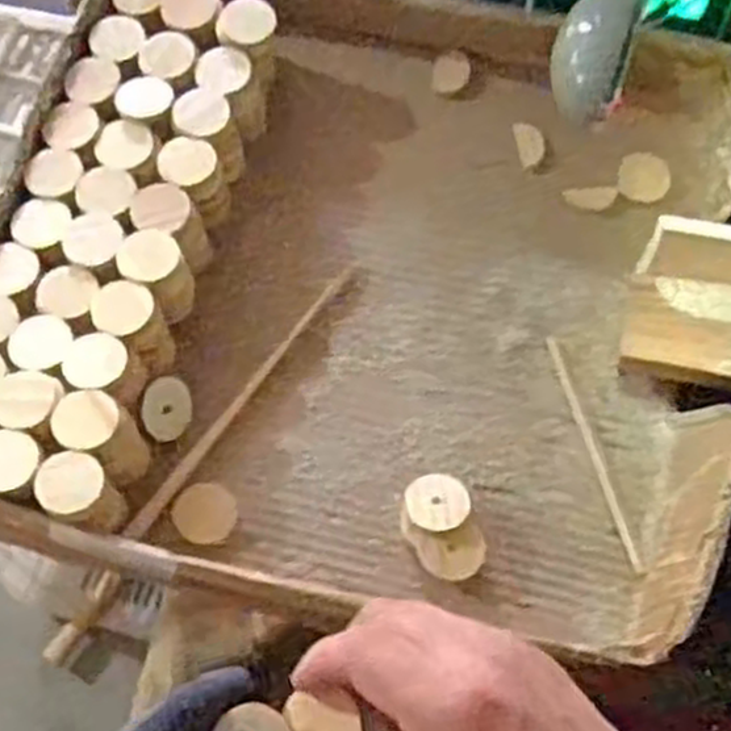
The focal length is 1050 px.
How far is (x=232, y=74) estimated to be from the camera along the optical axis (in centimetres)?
66.1

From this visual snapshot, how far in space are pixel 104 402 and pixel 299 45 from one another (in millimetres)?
299

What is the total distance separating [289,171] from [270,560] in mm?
266

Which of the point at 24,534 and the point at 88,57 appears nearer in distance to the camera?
the point at 24,534

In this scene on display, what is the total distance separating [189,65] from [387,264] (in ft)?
0.571

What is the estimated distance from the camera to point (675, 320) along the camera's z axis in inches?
24.27

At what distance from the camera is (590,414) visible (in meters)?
0.620

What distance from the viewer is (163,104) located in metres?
0.657

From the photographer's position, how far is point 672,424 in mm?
619

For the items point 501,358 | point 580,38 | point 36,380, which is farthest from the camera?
point 501,358

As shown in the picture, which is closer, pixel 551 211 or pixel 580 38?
pixel 580 38

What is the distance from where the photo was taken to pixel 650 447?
614 millimetres

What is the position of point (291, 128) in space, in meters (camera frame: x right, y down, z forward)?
(-0.050, -0.155, 0.708)

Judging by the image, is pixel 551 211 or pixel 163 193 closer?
pixel 163 193

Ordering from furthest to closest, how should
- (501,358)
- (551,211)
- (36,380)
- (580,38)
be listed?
(551,211) > (501,358) > (36,380) > (580,38)

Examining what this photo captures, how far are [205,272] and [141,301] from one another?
0.075 meters

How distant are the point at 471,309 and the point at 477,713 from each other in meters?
0.344

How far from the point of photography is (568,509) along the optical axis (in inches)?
23.19

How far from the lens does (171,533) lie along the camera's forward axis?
57.0cm

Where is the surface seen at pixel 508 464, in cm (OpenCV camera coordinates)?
(8.1, 5.7, 60.2)

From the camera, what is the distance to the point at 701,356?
23.72 inches

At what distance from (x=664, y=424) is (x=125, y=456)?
1.017 feet

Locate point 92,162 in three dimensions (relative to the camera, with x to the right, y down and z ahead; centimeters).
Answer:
(-16.4, -12.1, 63.5)
